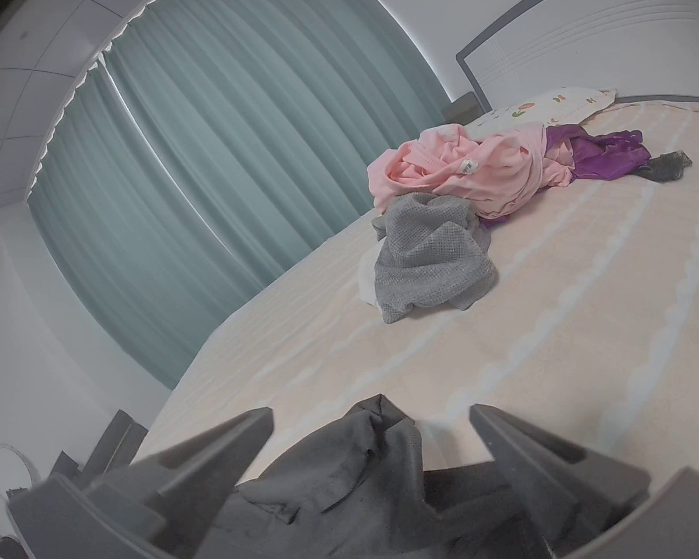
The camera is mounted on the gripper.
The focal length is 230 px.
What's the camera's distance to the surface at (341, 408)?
187 mm

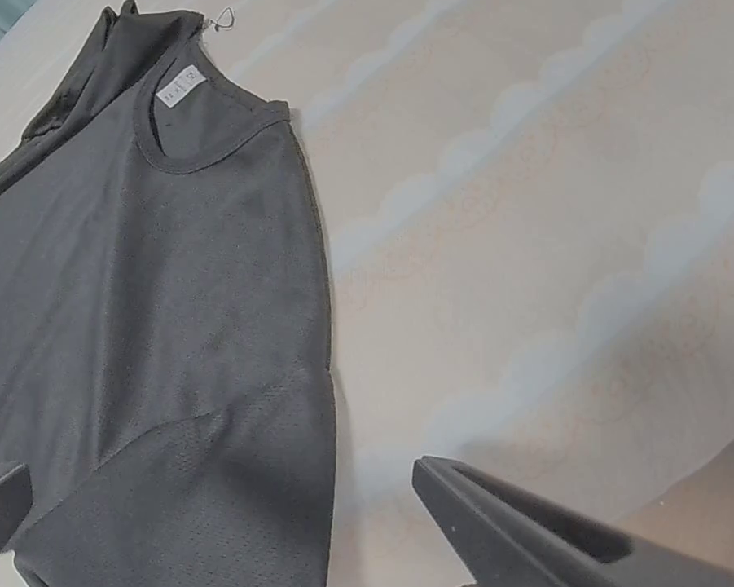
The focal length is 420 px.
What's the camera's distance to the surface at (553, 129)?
154 mm

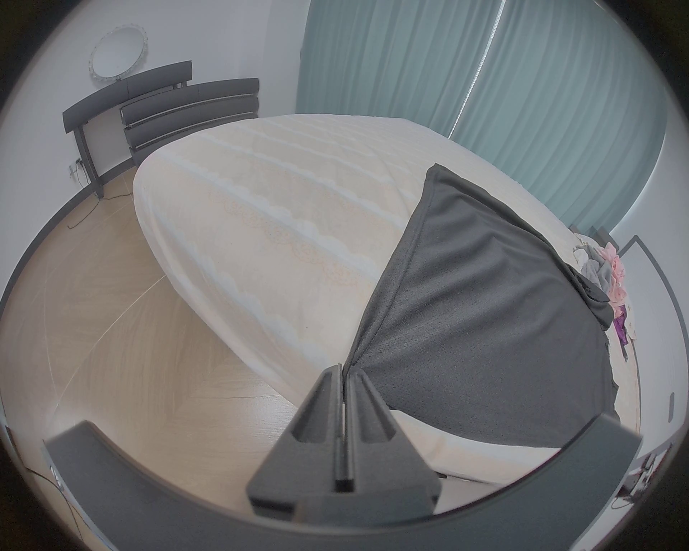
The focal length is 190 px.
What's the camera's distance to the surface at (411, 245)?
161 mm

